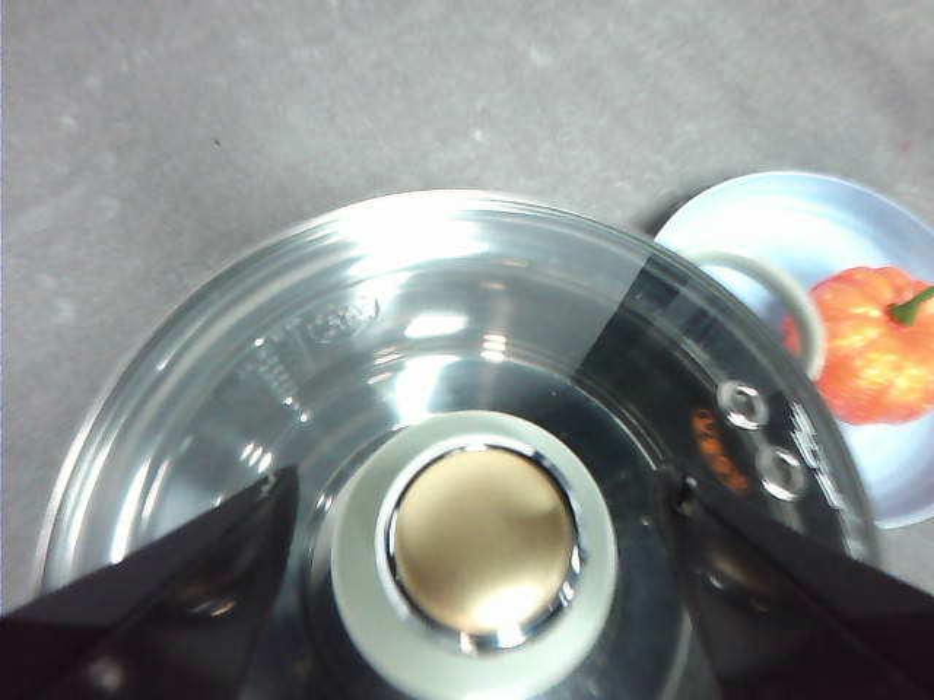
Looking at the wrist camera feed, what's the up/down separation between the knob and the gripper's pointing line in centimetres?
A correction of 1.6 centimeters down.
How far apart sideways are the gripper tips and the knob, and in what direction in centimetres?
0.1 centimeters right or so.
